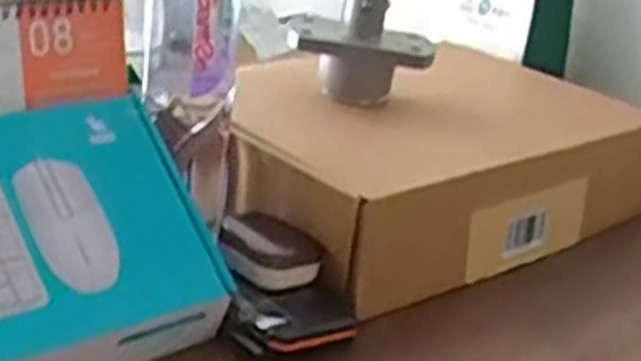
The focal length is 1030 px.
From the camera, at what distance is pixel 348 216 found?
65.1 cm

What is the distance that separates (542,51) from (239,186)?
41.9cm

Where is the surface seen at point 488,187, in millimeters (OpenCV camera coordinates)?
(121, 5, 744)

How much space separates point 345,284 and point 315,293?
0.96 inches

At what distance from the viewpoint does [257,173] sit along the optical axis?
2.332ft

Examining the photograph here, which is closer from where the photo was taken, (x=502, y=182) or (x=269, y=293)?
(x=269, y=293)

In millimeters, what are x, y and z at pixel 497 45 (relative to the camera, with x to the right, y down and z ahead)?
(183, -140, 1065)

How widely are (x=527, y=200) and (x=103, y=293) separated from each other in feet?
1.165

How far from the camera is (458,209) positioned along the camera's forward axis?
0.719 meters

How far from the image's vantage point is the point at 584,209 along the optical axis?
82.8cm

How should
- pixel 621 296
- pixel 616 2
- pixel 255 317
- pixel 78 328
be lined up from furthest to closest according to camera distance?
1. pixel 616 2
2. pixel 621 296
3. pixel 255 317
4. pixel 78 328

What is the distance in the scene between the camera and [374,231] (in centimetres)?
66.4

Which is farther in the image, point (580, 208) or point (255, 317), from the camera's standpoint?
point (580, 208)

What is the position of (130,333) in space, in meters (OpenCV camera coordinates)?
(-0.106, 0.085, 0.575)

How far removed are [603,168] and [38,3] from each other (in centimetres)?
45.1

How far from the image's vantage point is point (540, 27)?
3.304ft

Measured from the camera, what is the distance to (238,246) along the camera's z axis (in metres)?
0.660

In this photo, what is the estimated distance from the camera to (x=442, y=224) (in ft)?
2.332

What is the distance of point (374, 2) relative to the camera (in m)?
0.810

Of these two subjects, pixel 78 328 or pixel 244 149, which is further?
pixel 244 149

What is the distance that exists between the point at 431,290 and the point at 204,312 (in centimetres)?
18.4

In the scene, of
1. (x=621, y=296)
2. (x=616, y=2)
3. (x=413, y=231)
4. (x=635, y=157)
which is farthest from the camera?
(x=616, y=2)

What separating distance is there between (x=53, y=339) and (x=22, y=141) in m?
0.122
